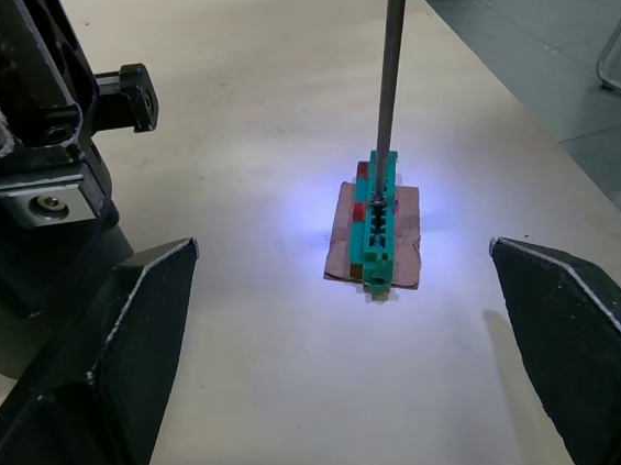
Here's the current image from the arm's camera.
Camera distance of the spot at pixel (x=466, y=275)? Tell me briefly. The spot at pixel (x=466, y=275) appears at a camera distance of 4.8 inches.
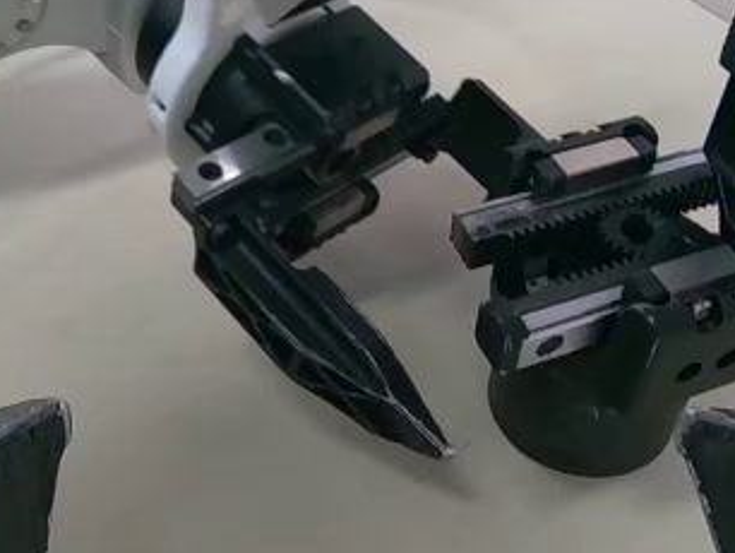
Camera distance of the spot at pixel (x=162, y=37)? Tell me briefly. The spot at pixel (x=162, y=37) appears at a camera distance of 9.6 inches.
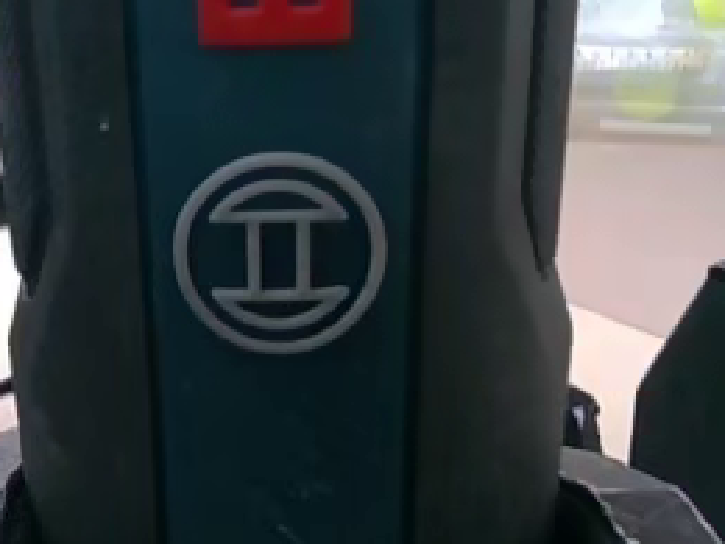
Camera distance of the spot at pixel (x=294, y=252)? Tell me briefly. The spot at pixel (x=294, y=252) appears at a camera distance of 2.4 inches.
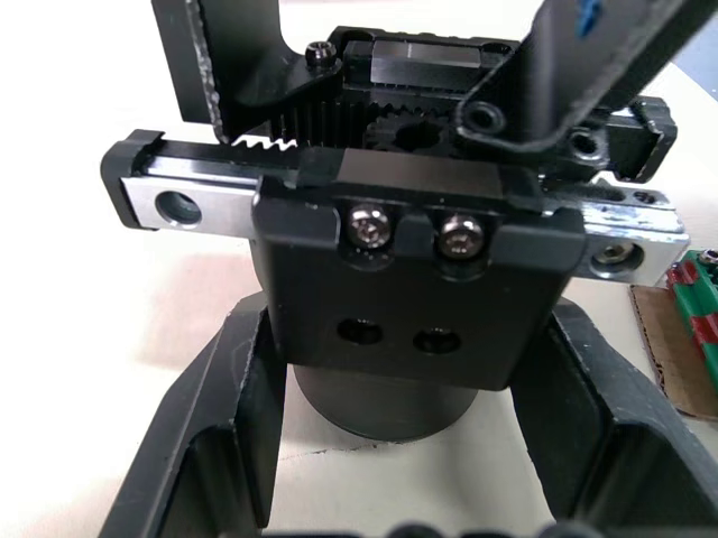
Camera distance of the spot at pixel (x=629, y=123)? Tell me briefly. The spot at pixel (x=629, y=123) appears at a camera distance of 2.8 inches.
